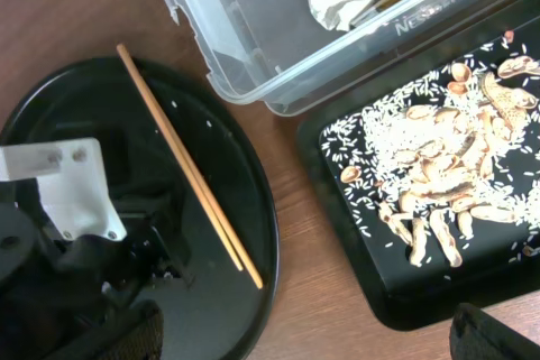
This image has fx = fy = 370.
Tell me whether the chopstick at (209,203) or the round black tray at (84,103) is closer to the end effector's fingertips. The chopstick
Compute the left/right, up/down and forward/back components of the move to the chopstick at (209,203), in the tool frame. 3.7 inches to the left, 3.5 inches down, 9.4 inches forward
